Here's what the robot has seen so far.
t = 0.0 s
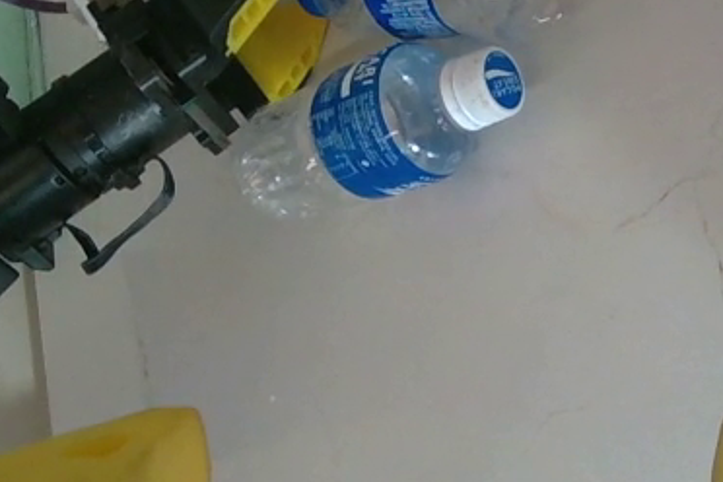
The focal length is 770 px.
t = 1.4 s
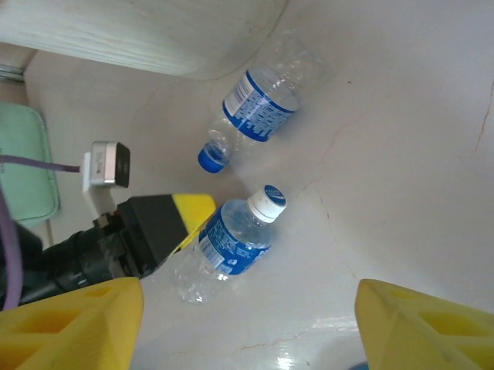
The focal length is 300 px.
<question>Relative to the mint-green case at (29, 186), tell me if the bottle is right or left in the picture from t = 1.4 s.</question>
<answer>Right</answer>
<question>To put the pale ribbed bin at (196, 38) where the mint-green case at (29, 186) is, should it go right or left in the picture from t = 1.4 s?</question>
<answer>Left</answer>
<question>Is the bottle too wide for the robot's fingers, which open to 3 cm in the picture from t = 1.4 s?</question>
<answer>Yes</answer>
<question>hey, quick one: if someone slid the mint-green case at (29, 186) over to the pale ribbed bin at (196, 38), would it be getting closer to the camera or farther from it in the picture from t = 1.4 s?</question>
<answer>Closer</answer>
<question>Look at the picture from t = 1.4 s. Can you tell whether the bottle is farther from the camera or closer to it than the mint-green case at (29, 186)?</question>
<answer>Closer</answer>
